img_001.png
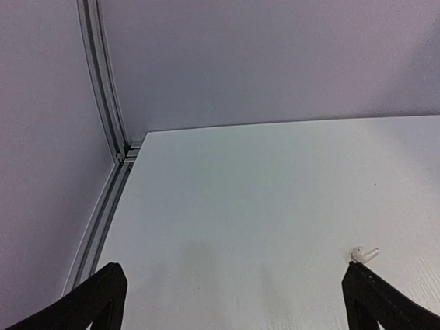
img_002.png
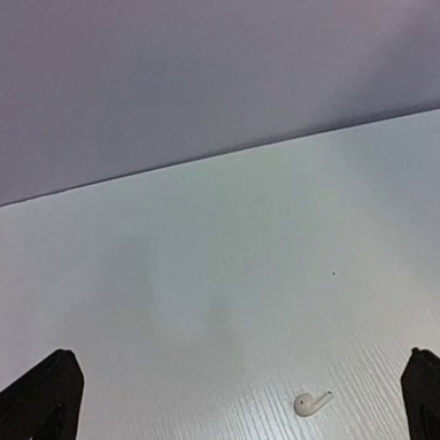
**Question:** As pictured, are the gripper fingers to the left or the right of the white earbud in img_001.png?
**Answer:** left

